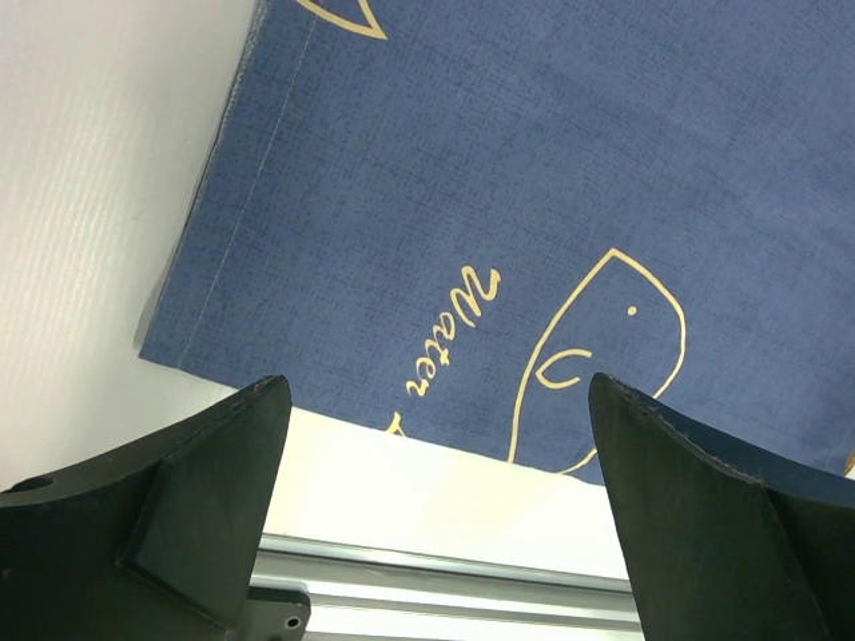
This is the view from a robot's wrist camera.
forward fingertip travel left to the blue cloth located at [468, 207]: 5.7 in
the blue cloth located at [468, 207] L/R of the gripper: right
